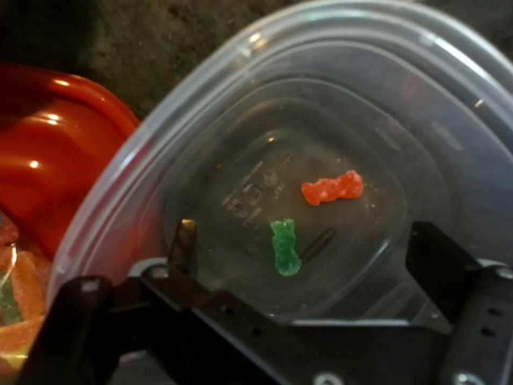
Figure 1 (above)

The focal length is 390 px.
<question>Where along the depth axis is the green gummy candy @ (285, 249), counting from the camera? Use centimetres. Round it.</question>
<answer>20 cm</answer>
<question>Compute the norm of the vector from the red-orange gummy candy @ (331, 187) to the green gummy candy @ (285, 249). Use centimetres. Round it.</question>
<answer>4 cm</answer>
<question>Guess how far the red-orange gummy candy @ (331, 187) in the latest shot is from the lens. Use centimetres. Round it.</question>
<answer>20 cm</answer>
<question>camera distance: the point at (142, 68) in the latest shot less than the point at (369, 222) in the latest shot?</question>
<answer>yes</answer>
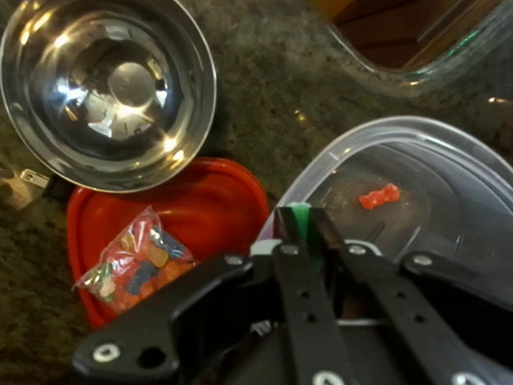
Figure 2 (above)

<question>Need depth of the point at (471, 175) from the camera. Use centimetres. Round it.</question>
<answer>23 cm</answer>
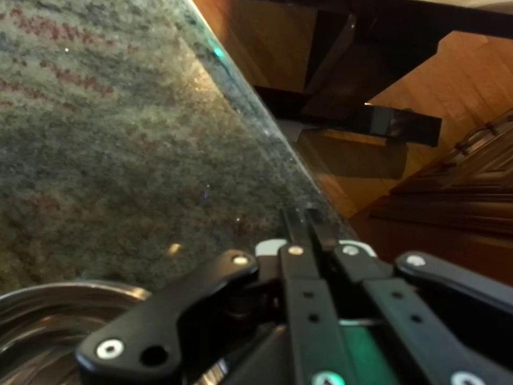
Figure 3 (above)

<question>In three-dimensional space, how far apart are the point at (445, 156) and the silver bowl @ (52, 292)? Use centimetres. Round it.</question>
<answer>102 cm</answer>
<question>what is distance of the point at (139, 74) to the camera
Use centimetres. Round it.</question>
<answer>19 cm</answer>
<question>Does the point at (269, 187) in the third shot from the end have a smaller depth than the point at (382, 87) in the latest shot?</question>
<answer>yes</answer>
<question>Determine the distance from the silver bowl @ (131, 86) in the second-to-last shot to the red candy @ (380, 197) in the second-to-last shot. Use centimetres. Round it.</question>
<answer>20 cm</answer>
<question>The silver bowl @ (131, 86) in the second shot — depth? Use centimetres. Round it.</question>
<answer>26 cm</answer>
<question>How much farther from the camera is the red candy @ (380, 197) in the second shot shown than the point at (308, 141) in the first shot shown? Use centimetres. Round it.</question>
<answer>11 cm</answer>
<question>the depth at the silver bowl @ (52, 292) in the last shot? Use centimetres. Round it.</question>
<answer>14 cm</answer>
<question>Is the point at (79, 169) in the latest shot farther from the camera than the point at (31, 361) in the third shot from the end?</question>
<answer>yes</answer>
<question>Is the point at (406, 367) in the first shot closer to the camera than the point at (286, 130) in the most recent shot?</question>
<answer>yes</answer>
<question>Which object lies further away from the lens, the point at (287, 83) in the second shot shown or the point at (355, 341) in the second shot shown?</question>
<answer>the point at (287, 83) in the second shot shown</answer>
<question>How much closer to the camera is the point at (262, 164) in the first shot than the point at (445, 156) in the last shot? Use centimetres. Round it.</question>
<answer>80 cm</answer>
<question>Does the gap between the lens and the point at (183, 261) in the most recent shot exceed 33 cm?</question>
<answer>no</answer>
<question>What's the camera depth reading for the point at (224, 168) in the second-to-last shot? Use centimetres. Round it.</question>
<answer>29 cm</answer>
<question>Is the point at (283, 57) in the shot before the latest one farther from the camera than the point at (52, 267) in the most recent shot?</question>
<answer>yes</answer>
